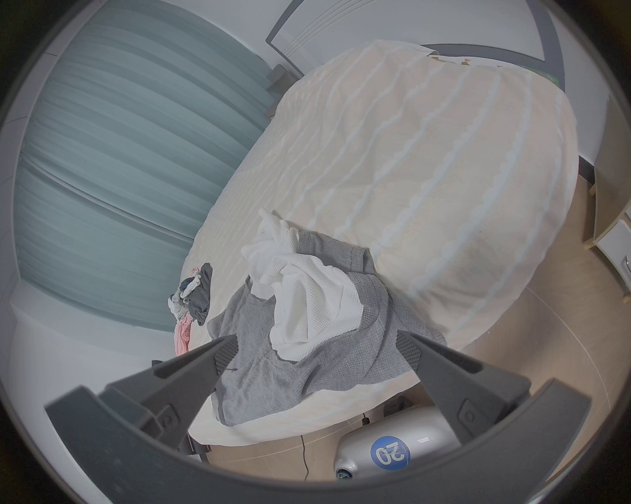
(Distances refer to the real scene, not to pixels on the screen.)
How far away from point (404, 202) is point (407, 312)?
0.15 metres

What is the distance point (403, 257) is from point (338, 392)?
0.22m

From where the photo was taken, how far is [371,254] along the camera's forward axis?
240mm

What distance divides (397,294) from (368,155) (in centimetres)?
25.2

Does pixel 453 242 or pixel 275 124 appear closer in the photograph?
pixel 453 242

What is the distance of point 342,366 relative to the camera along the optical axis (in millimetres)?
190

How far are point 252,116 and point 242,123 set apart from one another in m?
0.12

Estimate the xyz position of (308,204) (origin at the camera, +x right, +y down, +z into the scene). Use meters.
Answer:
(-0.014, -0.106, 0.369)

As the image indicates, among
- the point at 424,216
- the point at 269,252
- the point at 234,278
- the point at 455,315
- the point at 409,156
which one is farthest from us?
the point at 234,278

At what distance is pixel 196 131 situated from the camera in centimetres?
101.7

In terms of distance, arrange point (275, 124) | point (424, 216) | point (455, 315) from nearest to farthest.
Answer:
point (455, 315) → point (424, 216) → point (275, 124)

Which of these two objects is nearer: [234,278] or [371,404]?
[371,404]

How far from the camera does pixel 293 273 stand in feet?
0.92

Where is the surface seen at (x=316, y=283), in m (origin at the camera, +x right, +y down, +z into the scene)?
(0.003, 0.047, 0.252)

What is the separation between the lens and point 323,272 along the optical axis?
24.8 cm

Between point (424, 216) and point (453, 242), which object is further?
point (424, 216)

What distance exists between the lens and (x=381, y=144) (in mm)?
273

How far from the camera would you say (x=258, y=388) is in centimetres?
29.3

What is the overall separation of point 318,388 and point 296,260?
198mm

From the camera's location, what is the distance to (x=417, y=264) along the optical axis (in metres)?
0.19

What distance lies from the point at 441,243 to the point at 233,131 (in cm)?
167.0

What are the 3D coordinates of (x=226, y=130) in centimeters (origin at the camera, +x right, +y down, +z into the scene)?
(-75.2, -103.4, 114.3)

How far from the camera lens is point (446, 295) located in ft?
0.54
